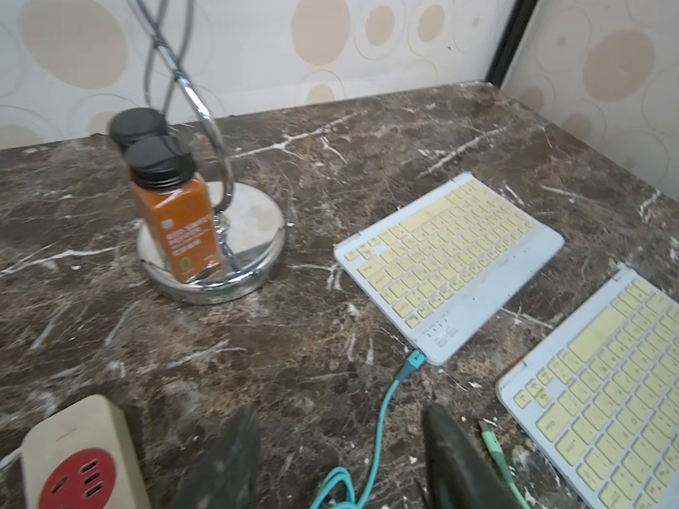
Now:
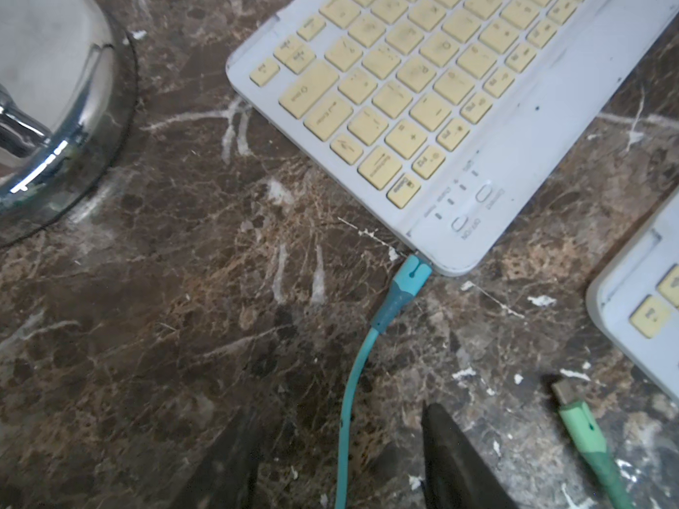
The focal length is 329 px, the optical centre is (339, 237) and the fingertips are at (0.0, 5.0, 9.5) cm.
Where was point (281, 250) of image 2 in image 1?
[353, 336]
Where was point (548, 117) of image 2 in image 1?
[478, 304]
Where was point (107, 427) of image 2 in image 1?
[255, 404]
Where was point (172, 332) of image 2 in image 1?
[295, 364]
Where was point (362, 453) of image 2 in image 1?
[387, 441]
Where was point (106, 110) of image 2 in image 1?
[277, 255]
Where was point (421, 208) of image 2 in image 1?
[421, 330]
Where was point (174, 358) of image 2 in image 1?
[295, 376]
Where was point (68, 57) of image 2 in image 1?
[266, 228]
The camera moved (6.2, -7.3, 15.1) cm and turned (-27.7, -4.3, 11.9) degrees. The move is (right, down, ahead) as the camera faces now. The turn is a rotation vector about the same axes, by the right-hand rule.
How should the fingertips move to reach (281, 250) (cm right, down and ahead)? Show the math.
Same point in image 1: (353, 336)
Lens distortion: small
With the camera's turn undone = (353, 336) rotated by (27.7, 4.3, -11.9) degrees = (381, 167)
Disparity in x = 381 - 281 = 100 px
Pixels from centre = 381 - 339 = 42 px
Depth = (focal length · move right - pixels from centre · move ahead) / disparity = (329 · 6.2 - 42 · 15.1) / 100 = (2039.8 - 634.2) / 100 = 1405.6 / 100 = 14.1 cm
Right of the camera = (x - centre x) · depth / focal length = (281 - 339) · 14.1 / 329 = -2.5 cm
Down from the camera = (y - centre y) · depth / focal length = (250 - 237) · 14.1 / 329 = 0.6 cm
From the fingertips = (right, down, depth) - fingertips = (-2.5, 0.6, 14.1) - (0.0, 5.0, 9.5) = (-2.5, -4.4, 4.6) cm
Between the fingers? no
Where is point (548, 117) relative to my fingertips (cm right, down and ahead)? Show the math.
Same point in image 1: (478, 304)
Lens distortion: small
With the camera's turn undone = (478, 304) rotated by (27.7, 4.3, -11.9) degrees = (509, 106)
Disparity in x = 509 - 548 = -39 px
Pixels from centre = 509 - 339 = 170 px
Depth = (focal length · move right - pixels from centre · move ahead) / disparity = (329 · 6.2 - 170 · 15.1) / (-39) = (2039.8 - 2567) / (-39) = -527.2 / (-39) = 13.5 cm
Right of the camera ≈ 8.6 cm
Down from the camera ≈ -4.7 cm
From the fingertips = (right, down, depth) - fingertips = (8.6, -4.7, 13.5) - (0.0, 5.0, 9.5) = (8.6, -9.7, 4.0) cm
Between the fingers? no
